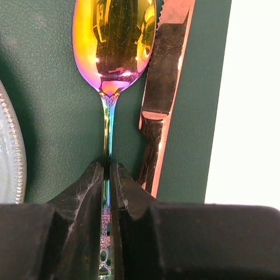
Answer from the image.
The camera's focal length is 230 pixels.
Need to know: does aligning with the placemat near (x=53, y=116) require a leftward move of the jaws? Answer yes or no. yes
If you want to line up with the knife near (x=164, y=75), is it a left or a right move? right
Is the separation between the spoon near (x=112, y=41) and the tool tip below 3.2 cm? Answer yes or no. no
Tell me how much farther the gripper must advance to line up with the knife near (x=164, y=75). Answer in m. 0.035
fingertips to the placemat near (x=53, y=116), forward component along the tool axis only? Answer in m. 0.018
